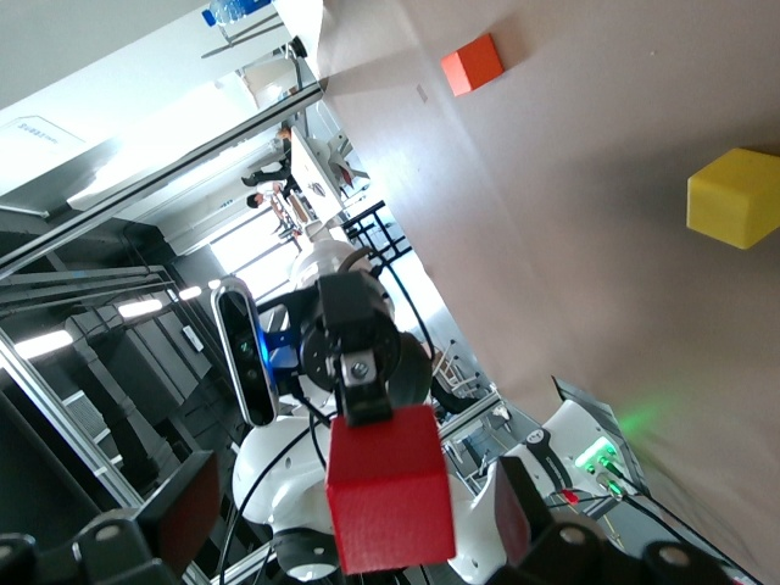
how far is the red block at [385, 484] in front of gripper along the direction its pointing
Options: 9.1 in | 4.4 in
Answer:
4.4 in
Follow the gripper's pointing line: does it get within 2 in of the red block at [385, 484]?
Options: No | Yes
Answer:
No
